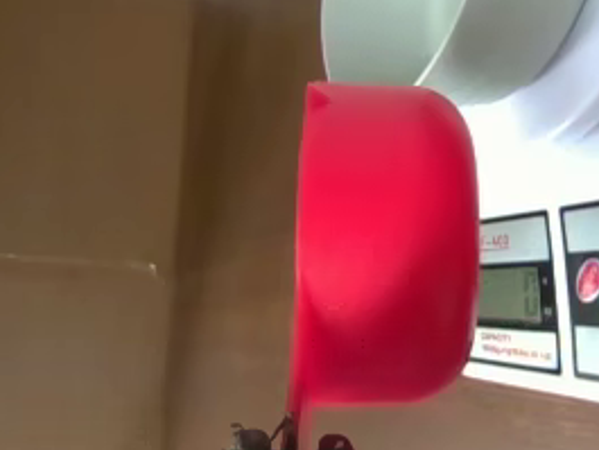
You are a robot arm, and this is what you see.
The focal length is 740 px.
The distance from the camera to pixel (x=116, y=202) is 99.3 centimetres.
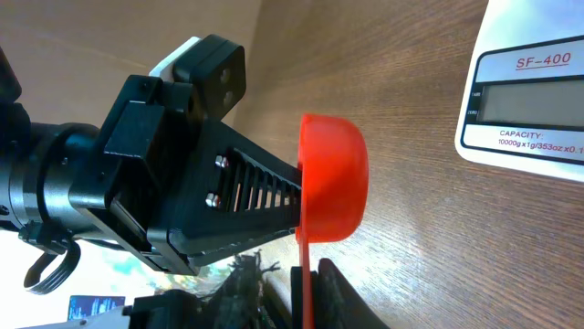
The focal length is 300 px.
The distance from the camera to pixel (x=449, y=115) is 21.0 centimetres.
